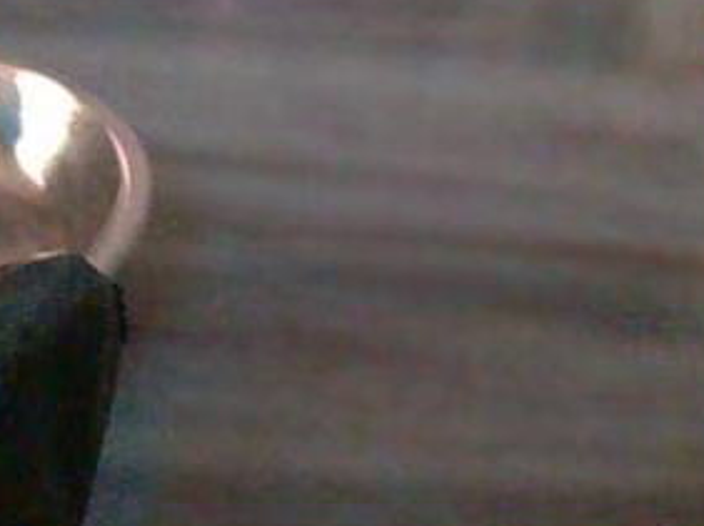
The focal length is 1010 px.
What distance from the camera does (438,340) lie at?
0.693 feet

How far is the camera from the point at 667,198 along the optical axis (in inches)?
10.85

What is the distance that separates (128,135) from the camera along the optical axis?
21.3 cm

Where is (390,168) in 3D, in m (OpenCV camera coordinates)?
(0.011, -0.026, 0.280)

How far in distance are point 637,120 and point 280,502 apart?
0.659 ft

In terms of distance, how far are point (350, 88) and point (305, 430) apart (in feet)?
0.544

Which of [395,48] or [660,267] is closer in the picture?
[660,267]

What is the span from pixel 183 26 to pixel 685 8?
0.210 m

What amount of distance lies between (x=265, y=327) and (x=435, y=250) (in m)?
0.052

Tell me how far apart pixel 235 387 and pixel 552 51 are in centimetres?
22.4

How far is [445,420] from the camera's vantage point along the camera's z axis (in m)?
0.189

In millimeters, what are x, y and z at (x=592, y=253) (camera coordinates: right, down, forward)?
(58, -3, 247)

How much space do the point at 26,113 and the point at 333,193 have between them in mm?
79

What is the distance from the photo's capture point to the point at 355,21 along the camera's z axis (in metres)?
0.386

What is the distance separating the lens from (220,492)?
0.556 feet

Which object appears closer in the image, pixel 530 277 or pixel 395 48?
pixel 530 277

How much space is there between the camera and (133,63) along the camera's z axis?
13.07 inches

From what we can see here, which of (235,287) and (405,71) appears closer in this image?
(235,287)

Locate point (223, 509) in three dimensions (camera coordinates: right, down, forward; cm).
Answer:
(-2.1, 4.0, 16.6)

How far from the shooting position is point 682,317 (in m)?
0.226

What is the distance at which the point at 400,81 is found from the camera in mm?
335
